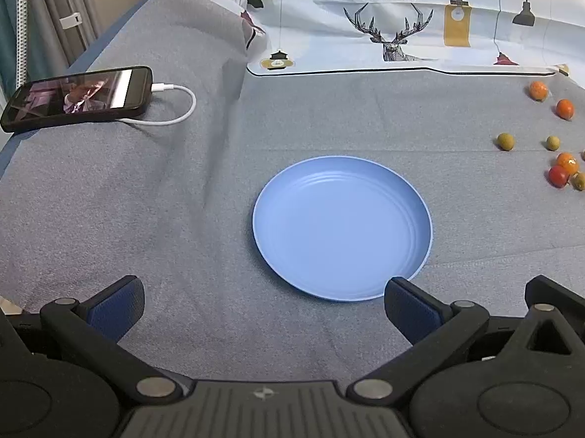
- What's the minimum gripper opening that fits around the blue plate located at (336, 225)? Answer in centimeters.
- 20.0 centimeters.
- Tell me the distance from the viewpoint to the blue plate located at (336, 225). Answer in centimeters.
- 41.8 centimeters.
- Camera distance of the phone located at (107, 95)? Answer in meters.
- 0.333 meters.
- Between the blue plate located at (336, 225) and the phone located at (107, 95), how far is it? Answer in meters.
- 0.285 meters.
